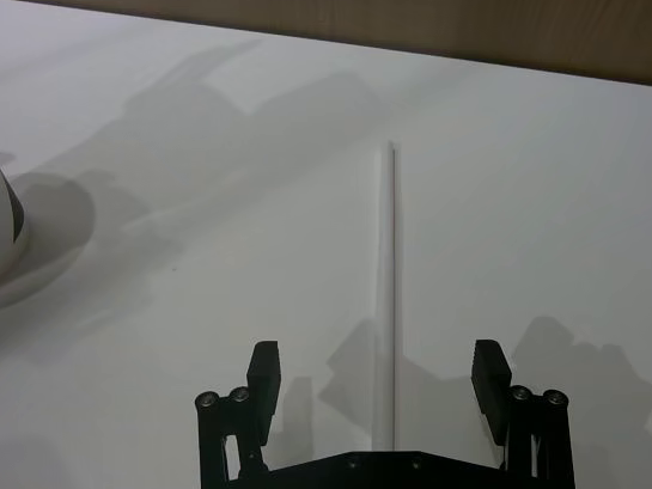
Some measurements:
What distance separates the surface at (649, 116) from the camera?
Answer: Around 30.1 cm.
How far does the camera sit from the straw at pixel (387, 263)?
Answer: Around 24.0 cm.
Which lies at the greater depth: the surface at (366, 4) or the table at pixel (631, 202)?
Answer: The surface at (366, 4).
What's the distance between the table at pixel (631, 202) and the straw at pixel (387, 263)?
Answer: Around 15.0 cm.
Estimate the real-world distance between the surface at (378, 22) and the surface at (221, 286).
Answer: Around 23.6 cm.
